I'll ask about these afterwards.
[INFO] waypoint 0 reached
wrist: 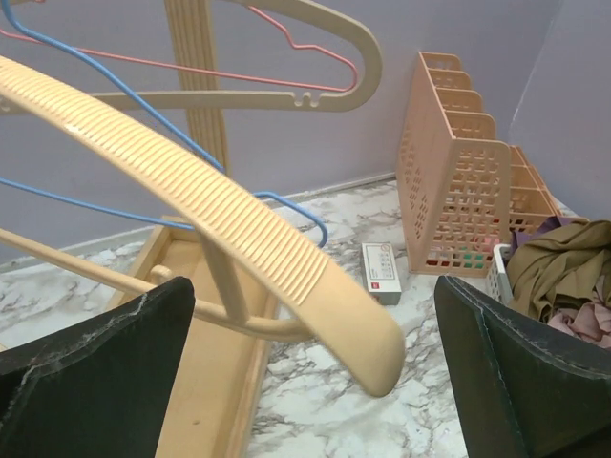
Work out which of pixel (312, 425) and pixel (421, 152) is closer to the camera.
pixel (312, 425)
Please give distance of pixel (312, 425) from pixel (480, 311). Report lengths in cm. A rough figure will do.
roughly 49 cm
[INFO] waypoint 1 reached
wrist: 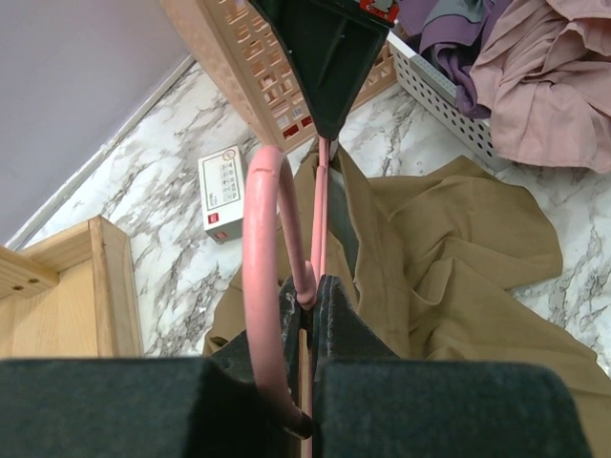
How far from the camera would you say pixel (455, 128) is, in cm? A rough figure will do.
roughly 47 cm
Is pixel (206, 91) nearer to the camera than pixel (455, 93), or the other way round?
pixel (455, 93)
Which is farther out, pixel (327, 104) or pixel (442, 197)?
pixel (442, 197)
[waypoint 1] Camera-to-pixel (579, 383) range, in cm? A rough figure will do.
roughly 31 cm
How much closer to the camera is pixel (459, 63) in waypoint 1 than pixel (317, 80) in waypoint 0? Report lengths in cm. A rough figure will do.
30 cm
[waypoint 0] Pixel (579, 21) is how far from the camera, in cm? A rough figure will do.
roughly 80 cm
